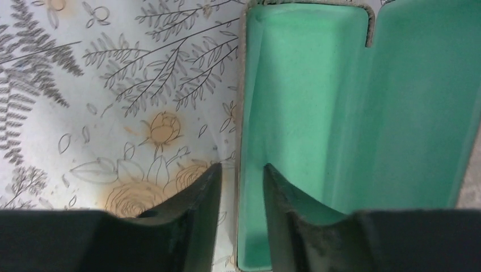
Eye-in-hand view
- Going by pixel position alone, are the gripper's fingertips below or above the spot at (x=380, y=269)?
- above
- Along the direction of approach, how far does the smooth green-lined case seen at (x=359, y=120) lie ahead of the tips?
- 1.8 centimeters
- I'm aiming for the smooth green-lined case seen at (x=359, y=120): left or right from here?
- right
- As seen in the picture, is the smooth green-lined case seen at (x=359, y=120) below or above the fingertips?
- above
